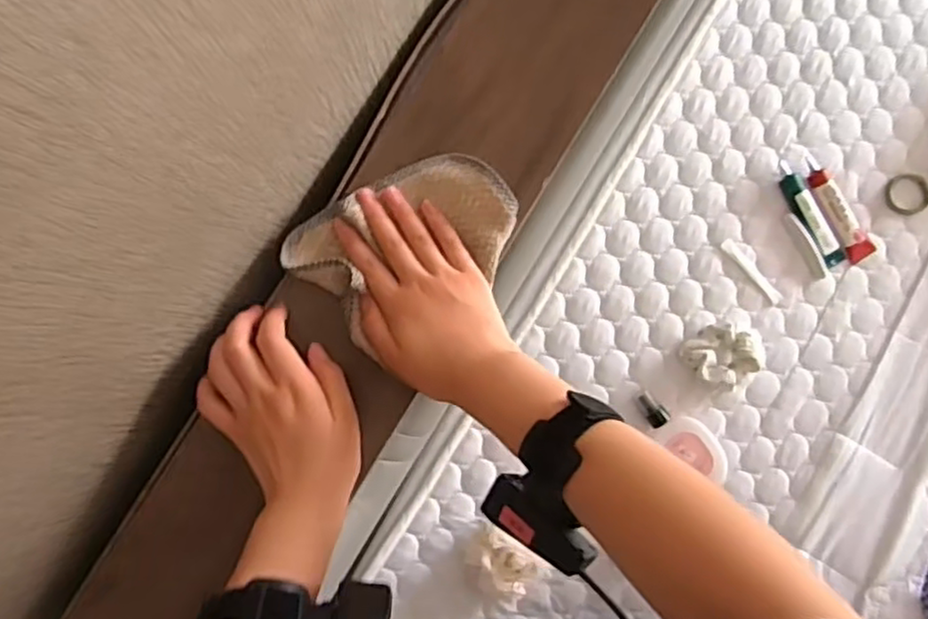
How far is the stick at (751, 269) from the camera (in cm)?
76.0
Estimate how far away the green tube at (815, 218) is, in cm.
76.5
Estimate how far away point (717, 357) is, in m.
0.720
